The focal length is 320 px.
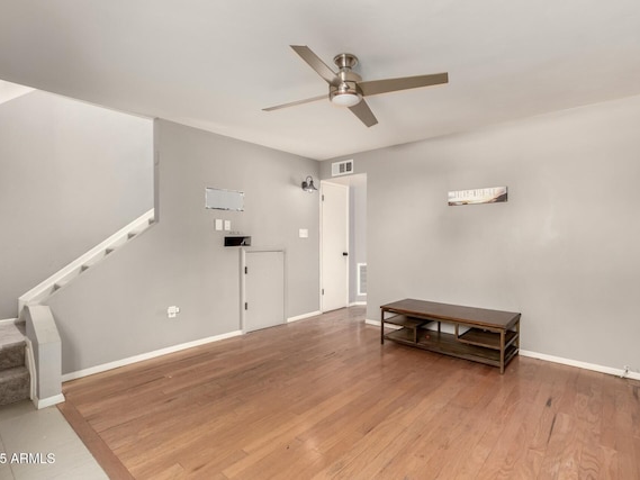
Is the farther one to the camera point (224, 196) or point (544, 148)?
point (224, 196)

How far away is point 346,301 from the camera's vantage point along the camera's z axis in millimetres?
6192

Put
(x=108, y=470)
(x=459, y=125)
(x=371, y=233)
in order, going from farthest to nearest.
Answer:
1. (x=371, y=233)
2. (x=459, y=125)
3. (x=108, y=470)

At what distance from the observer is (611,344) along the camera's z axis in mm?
3038

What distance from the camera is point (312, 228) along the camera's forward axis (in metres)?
5.56

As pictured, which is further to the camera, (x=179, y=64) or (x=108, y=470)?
(x=179, y=64)

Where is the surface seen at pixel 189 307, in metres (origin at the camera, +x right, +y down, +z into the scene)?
(-1.61, 0.84, 4.05)

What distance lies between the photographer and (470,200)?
155 inches

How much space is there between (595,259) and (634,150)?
3.59 ft

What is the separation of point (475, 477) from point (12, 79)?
4.55 m

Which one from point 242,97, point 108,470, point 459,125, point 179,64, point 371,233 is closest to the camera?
point 108,470

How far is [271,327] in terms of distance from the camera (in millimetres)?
4878

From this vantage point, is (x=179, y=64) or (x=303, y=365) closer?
(x=179, y=64)

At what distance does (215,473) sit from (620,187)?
4.15m

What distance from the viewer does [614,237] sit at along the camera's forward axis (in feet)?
9.86

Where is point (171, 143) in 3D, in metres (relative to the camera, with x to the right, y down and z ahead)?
(-1.75, -1.15, 3.88)

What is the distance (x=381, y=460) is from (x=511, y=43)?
286 centimetres

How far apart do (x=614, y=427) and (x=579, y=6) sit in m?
2.80

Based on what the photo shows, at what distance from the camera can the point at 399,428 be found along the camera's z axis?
7.38 ft

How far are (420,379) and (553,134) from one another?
2951mm

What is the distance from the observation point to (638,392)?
266 centimetres

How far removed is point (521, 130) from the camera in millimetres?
3539

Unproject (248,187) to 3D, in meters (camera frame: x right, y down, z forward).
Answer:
(-1.02, -0.76, 4.64)
